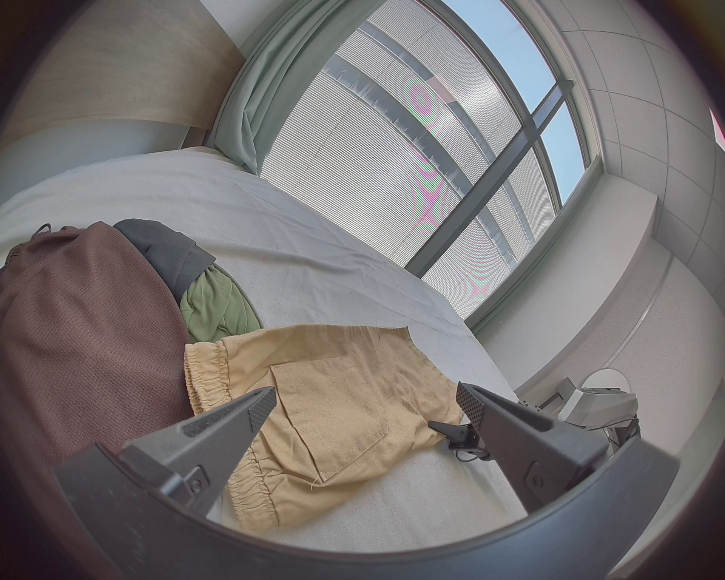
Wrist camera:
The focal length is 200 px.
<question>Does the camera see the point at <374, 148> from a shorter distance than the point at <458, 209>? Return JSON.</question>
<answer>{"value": true}</answer>
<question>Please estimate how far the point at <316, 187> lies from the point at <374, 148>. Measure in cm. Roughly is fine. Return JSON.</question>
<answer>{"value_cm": 40}</answer>
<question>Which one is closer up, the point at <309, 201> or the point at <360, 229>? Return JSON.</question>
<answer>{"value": "point at <309, 201>"}</answer>
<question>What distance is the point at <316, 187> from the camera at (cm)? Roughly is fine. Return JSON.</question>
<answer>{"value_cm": 102}</answer>
